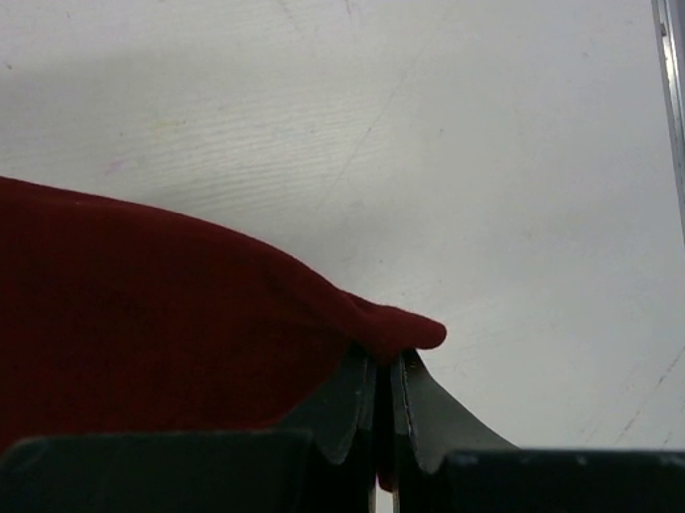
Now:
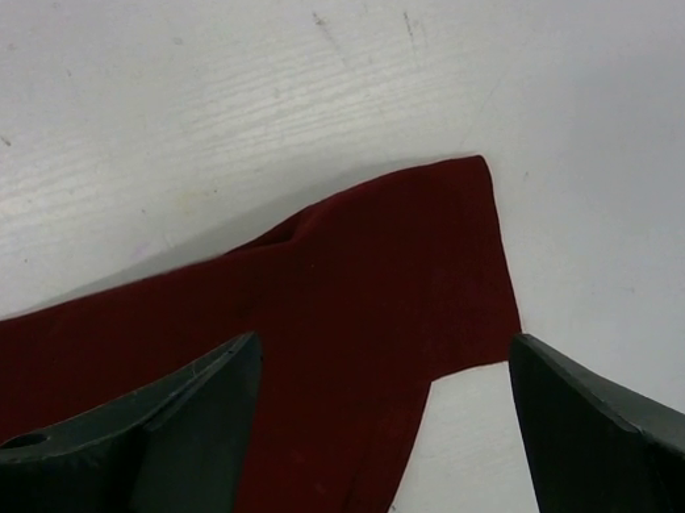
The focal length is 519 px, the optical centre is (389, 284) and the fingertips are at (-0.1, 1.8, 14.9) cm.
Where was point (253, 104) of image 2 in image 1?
[220, 57]
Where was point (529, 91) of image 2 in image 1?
[441, 65]
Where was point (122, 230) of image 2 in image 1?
[101, 148]
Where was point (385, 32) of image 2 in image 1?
[329, 9]
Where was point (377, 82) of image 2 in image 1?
[321, 47]
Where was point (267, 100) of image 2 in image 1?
[232, 55]
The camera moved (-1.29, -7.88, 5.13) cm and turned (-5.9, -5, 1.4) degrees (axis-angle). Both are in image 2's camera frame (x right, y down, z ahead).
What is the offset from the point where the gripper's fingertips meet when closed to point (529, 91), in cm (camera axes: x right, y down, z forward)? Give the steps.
In image 1: (441, 65)
Lens distortion: small
With the camera's turn undone = (441, 65) rotated by (5.9, 5, -1.4) degrees = (485, -6)
Shift in y = -6 − 91 = -97 px
Pixels from centre = -6 − 284 = -290 px
Depth = (focal length × move down − pixels from centre × move ahead) / shift = (519 × (-7.88) − (-290) × 5.13) / (-97) = (-4089.72 − (-1487.7)) / (-97) = -2602.02 / (-97) = 26.8 cm
Right of the camera = (x − centre x) × depth / focal length = (529 − 389) × 26.8 / 519 = 7.2 cm
Down from the camera = (y − centre y) × depth / focal length = (91 − 284) × 26.8 / 519 = -10.0 cm
Offset = (right, down, depth) − fingertips = (7.2, -10.0, 26.8) − (-0.1, 1.8, 14.9) = (7.3, -11.8, 11.9) cm
Is that point where the fingertips would close? no
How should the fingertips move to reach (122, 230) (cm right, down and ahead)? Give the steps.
In image 1: (101, 148)
Lens distortion: small
With the camera's turn undone = (101, 148) rotated by (5.9, 5, -1.4) degrees = (146, 103)
Shift in y = 103 − 230 = -127 px
Pixels from centre = 103 − 284 = -181 px
Depth = (focal length × move down − pixels from centre × move ahead) / shift = (519 × (-7.88) − (-181) × 5.13) / (-127) = (-4089.72 − (-928.53)) / (-127) = -3161.19 / (-127) = 24.9 cm
Right of the camera = (x − centre x) × depth / focal length = (122 − 389) × 24.9 / 519 = -12.8 cm
Down from the camera = (y − centre y) × depth / focal length = (230 − 284) × 24.9 / 519 = -2.6 cm
Offset = (right, down, depth) − fingertips = (-12.8, -2.6, 24.9) − (-0.1, 1.8, 14.9) = (-12.7, -4.4, 10.0) cm
Is that point where the fingertips would close? no
